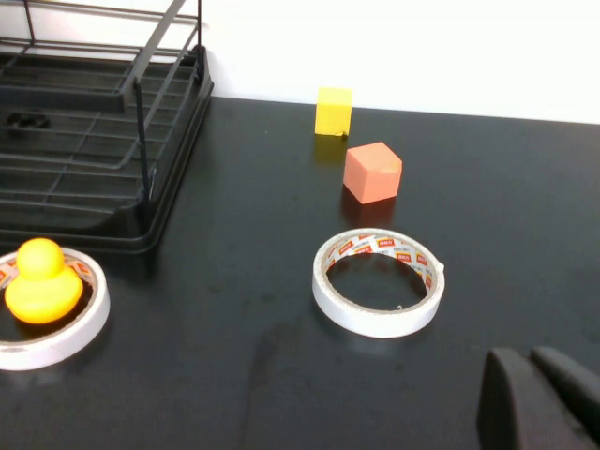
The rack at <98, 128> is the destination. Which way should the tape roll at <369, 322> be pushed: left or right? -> left
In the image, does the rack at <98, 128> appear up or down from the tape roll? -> up
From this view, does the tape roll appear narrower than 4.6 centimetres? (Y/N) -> N
